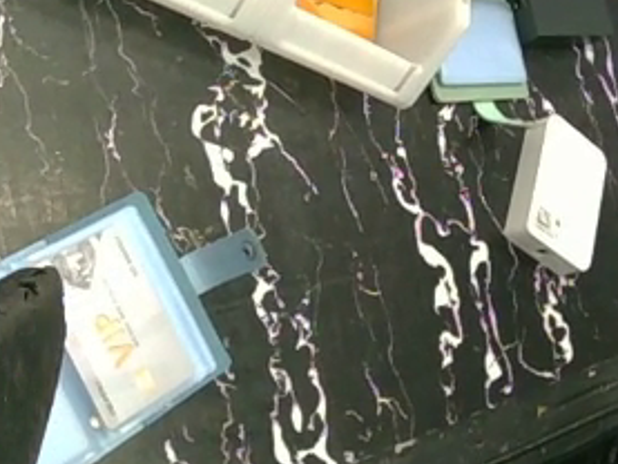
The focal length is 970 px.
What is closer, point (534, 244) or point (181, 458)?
point (181, 458)

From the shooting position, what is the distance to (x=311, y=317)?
56.2 cm

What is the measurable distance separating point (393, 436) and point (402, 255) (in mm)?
112

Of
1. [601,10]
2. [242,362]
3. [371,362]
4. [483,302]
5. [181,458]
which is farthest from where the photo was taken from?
[601,10]

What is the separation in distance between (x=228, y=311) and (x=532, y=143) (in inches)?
11.37

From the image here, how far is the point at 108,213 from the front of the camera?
49.0 centimetres

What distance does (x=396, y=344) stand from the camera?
1.959ft

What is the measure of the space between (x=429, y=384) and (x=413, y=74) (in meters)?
0.194

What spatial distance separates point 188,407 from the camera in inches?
19.81

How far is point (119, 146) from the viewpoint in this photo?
0.507 metres

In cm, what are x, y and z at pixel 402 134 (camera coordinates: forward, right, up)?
(63.4, 6.3, 6.4)

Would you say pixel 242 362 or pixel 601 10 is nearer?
pixel 242 362

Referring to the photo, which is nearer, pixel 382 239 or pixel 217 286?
pixel 217 286

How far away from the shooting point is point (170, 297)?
497 millimetres

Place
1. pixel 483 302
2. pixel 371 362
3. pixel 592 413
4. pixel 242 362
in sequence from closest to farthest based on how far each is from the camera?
1. pixel 242 362
2. pixel 371 362
3. pixel 483 302
4. pixel 592 413

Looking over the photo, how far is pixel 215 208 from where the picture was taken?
1.754 feet

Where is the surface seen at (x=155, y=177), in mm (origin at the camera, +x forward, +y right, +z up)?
(516, -81, 29)

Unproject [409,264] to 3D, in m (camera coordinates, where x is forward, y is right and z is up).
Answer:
(0.617, 0.065, -0.020)

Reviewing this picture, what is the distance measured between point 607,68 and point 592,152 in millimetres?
116

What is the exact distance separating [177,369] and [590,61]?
468 millimetres

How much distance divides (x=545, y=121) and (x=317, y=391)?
280mm

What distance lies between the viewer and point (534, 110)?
0.727 metres

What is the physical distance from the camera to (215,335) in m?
0.512
